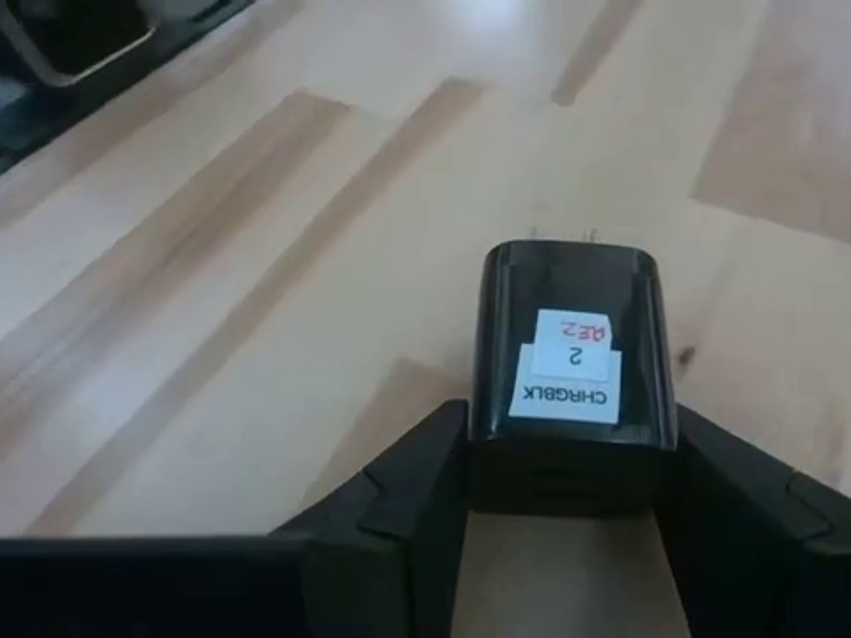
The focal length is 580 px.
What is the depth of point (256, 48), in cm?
20.2
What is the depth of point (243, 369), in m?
0.126
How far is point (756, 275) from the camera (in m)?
0.137
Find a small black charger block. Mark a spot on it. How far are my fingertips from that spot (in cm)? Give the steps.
Where the fingertips would meet: pixel (561, 422), depth ≈ 10.9 cm
Small black charger block: pixel (575, 435), depth ≈ 7.9 cm
Forward = object depth - fingertip depth = 7.9 - 10.9 = -3.0 cm
Right of the fingertips ≈ -0.1 cm
Down from the fingertips ≈ -0.3 cm
Distance = √(forward² + right² + down²) = √((-3.0)² + (-0.1)² + (-0.3)²) = 3.0 cm
